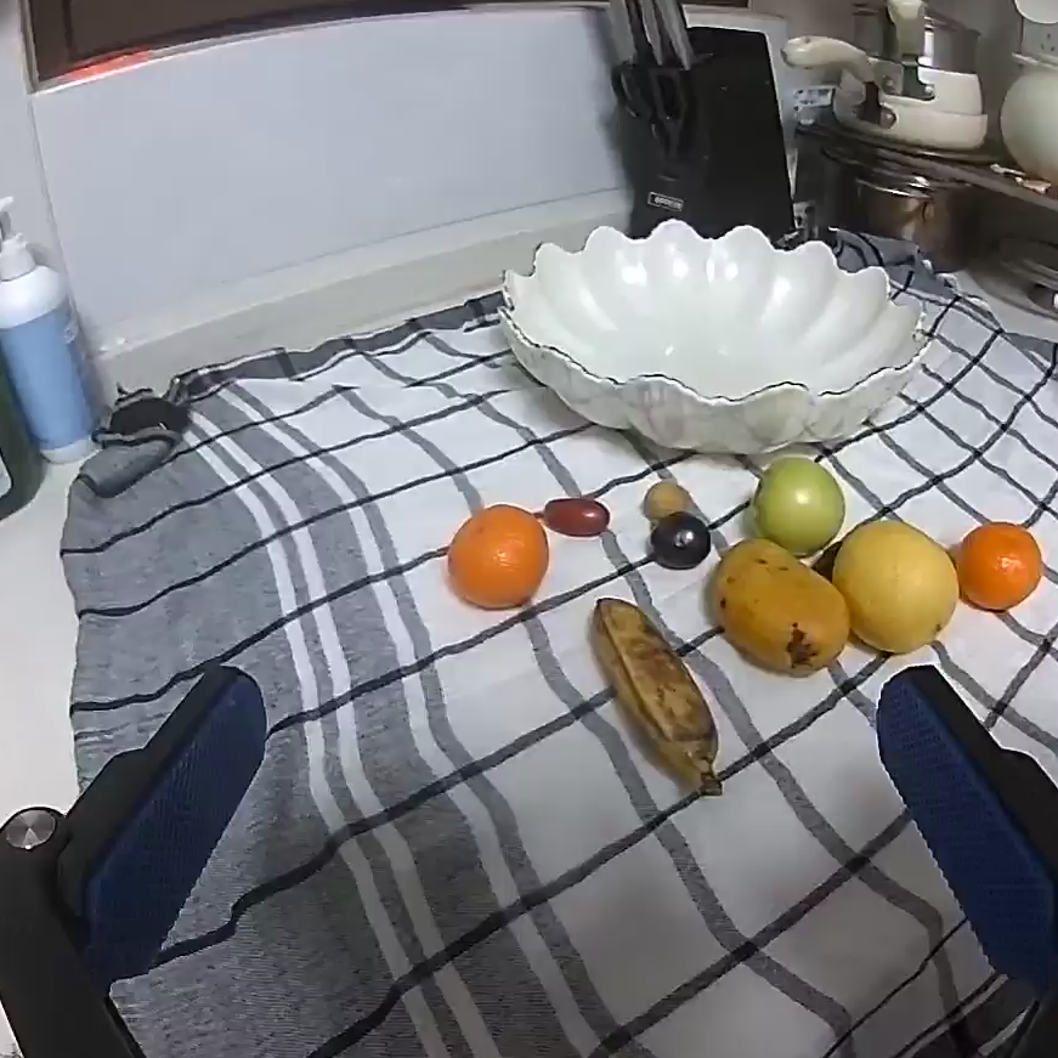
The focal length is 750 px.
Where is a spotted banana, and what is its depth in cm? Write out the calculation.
Pixel: (656, 694)
Edges: (626, 715), (692, 677)
Apparent size = sqrt((692 - 626)^2 + (715 - 677)^2) = 76 px
Physical size ≈ 2.9 cm
Distance from the camera = focal length * physical size / apparent size = 750 * 2.9 / 76 = 28.6 cm
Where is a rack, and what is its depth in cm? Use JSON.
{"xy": [1052, 192], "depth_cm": 57.5}
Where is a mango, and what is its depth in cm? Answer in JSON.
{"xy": [778, 606], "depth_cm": 29.5}
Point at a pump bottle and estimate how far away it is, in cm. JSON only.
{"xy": [40, 351], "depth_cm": 39.6}
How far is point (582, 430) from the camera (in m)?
0.464
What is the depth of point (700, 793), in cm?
25.8
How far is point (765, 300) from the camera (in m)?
0.577
